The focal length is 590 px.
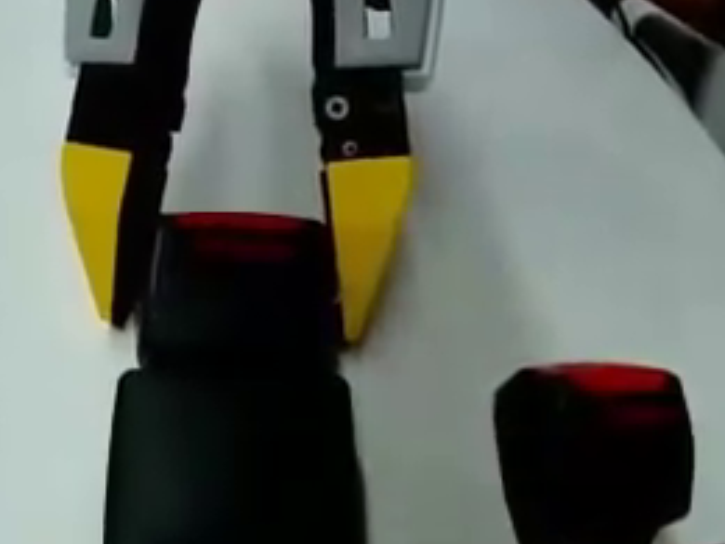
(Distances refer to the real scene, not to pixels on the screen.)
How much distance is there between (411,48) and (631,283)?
0.12m

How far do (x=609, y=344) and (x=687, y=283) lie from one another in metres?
0.06

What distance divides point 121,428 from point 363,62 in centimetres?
10.2

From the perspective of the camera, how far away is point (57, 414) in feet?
0.44

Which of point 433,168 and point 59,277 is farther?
point 433,168

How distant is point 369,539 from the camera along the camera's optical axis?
0.13 m

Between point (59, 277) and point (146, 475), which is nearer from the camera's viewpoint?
point (146, 475)

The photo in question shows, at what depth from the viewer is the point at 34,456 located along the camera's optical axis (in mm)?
126

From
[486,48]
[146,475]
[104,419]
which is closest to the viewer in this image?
[146,475]

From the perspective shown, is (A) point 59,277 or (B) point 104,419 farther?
(A) point 59,277

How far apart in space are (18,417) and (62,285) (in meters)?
0.04

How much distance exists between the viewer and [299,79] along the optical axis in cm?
24.5

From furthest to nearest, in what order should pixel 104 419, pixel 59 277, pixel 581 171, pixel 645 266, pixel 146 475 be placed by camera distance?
pixel 581 171 → pixel 645 266 → pixel 59 277 → pixel 104 419 → pixel 146 475

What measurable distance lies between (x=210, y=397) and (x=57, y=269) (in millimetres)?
81

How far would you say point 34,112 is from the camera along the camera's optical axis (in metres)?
0.21

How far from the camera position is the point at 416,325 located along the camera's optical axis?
0.17 m

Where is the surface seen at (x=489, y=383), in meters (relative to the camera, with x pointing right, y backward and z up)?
(0.038, -0.167, -0.031)

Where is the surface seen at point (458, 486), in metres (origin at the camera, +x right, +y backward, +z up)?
(0.027, -0.146, -0.055)

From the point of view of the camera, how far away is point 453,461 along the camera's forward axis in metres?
0.15

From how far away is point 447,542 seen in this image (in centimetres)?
13.6

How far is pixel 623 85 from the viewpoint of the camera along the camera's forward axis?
0.31 m

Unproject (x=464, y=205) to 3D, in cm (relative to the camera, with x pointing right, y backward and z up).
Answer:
(3.8, -21.2, 2.4)

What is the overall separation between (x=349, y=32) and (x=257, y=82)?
0.11 meters
